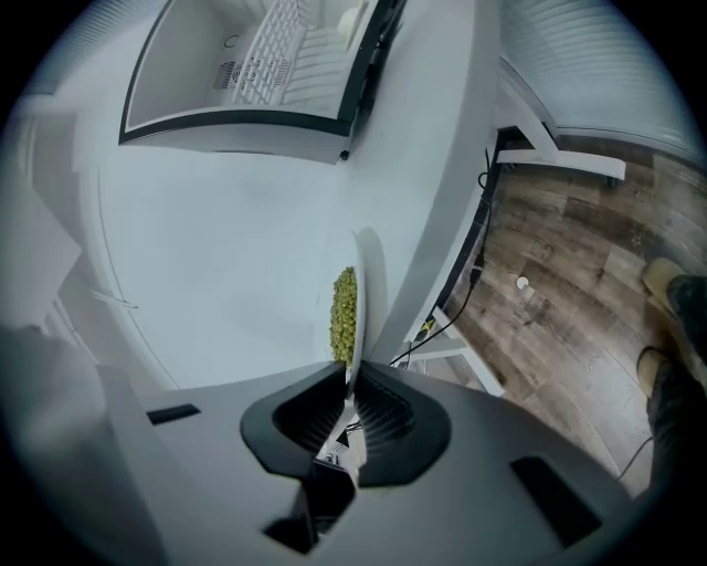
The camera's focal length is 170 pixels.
Figure out whether the spot at (256,247) or the spot at (254,174) is nearer the camera. Answer in a sentence.
=> Between the spot at (254,174) and the spot at (256,247), the one closer to the camera is the spot at (254,174).
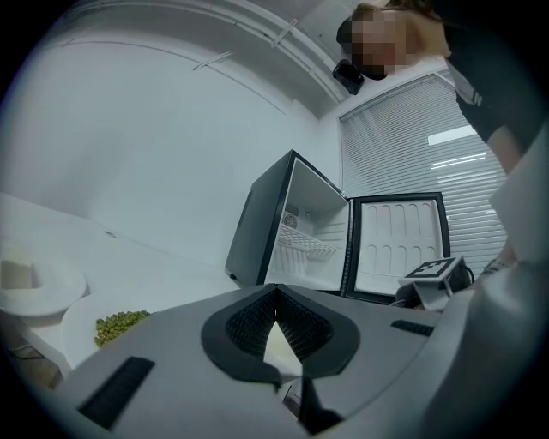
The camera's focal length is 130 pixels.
Figure out whether the spot at (380,264) or the spot at (250,183) is nearer the camera. Answer in a sentence.
=> Between the spot at (250,183) and the spot at (380,264), the one closer to the camera is the spot at (380,264).
